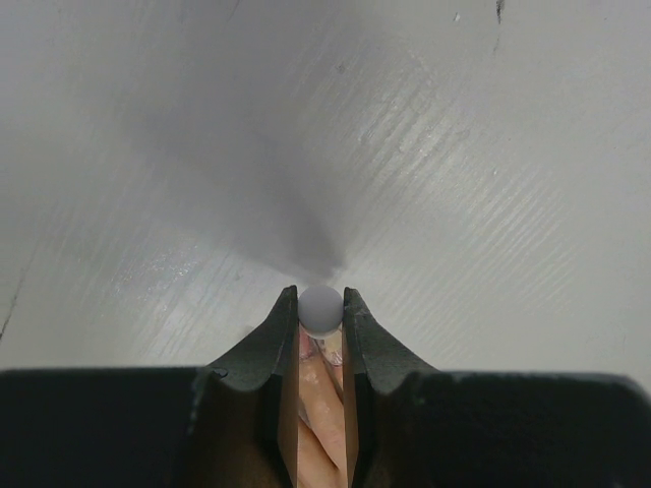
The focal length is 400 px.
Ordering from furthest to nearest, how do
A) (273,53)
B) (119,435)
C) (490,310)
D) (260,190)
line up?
1. (490,310)
2. (260,190)
3. (273,53)
4. (119,435)

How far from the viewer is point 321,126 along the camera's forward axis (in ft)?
0.42

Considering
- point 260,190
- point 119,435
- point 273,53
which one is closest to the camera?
point 119,435

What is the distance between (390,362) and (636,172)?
135mm

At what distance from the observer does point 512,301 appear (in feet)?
0.58

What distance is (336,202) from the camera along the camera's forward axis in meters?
0.14

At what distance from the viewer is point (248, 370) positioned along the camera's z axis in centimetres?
7.6

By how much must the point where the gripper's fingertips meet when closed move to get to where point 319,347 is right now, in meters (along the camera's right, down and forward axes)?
(-0.001, 0.023, 0.017)

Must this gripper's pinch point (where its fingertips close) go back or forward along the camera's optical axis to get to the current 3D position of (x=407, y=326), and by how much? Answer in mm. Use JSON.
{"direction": "forward", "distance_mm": 28}

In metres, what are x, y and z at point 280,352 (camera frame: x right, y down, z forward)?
(-0.010, 0.022, 0.088)

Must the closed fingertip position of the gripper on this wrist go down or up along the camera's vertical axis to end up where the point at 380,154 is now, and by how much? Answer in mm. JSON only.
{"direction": "up", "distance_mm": 50}

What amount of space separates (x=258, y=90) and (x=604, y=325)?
0.622 feet

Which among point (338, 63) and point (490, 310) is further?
point (490, 310)

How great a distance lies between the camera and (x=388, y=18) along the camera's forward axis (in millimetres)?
115

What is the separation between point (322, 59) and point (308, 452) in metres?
0.16

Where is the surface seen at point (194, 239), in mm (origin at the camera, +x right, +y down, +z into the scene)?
(-48, -4, 145)

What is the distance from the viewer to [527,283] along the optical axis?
0.17m

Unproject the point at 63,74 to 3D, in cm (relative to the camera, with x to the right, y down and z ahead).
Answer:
(-7.6, -5.1, 11.4)

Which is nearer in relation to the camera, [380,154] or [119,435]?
[119,435]

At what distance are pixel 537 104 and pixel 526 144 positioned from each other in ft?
0.04

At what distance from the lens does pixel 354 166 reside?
13.7cm

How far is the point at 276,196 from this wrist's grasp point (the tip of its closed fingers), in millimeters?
41

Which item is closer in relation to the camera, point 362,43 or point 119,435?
point 119,435

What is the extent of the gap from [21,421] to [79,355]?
0.16 metres

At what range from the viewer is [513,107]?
0.432 feet

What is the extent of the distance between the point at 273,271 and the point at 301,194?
0.03 metres

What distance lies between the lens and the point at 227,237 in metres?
0.15
